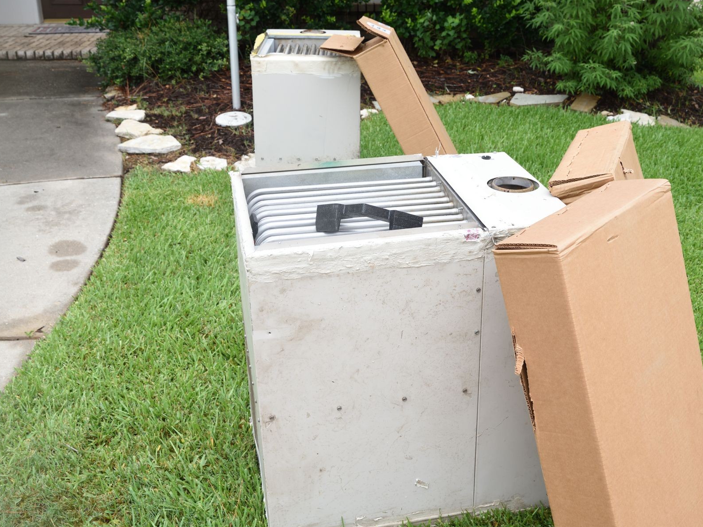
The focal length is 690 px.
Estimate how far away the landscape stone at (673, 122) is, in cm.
626.6
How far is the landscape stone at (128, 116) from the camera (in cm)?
598.4
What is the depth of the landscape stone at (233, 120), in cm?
585.5
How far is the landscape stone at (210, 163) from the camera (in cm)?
518.0
